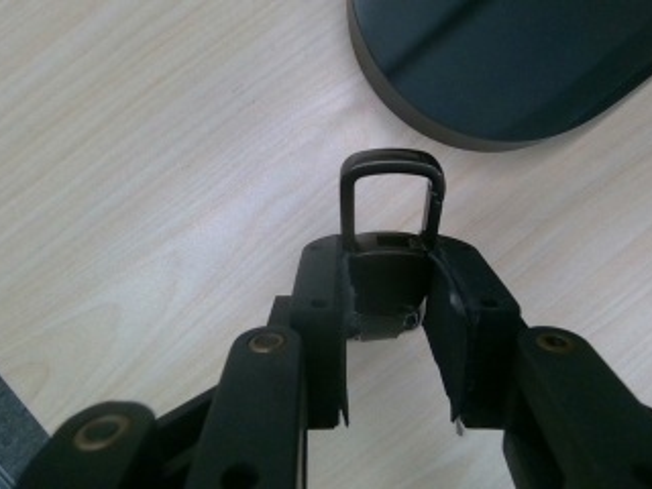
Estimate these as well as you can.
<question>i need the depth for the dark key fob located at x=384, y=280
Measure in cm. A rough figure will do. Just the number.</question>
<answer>11</answer>
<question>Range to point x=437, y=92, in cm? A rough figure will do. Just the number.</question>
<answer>23</answer>
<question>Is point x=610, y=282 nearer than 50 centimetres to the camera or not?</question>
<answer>yes</answer>
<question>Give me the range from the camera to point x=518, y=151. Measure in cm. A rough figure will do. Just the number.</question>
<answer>23</answer>
